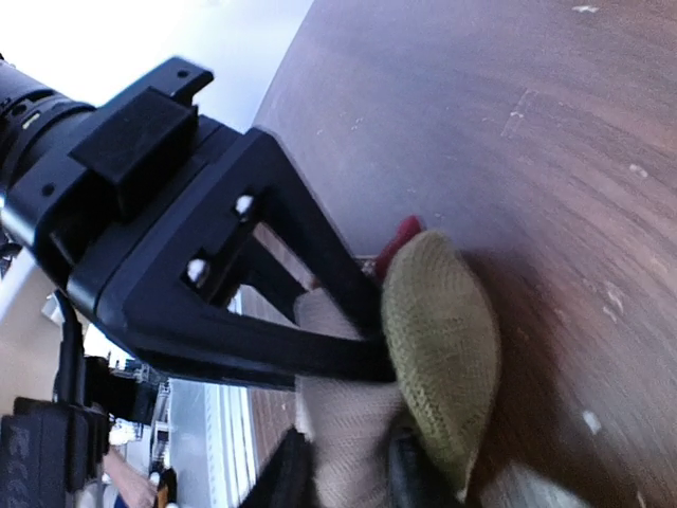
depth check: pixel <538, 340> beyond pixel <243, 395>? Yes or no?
No.

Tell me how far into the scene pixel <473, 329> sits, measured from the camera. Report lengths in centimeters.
In this image, the depth of pixel <473, 329> is roughly 8.2 centimetres.

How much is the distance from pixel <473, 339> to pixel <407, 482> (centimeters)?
The estimated distance from pixel <407, 482> to pixel <473, 339> is 3.7 centimetres.

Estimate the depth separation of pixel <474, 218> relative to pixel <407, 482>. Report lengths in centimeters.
The additional distance from the camera to pixel <474, 218>, beyond pixel <407, 482>, is 3.9 centimetres.

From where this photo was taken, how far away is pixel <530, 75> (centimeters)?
The estimated depth of pixel <530, 75> from the camera is 8.9 centimetres.

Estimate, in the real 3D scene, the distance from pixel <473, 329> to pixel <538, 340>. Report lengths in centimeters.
Taking depth into account, pixel <473, 329> and pixel <538, 340> are 1.6 centimetres apart.

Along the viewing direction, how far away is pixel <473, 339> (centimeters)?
The depth of pixel <473, 339> is 8.0 centimetres.

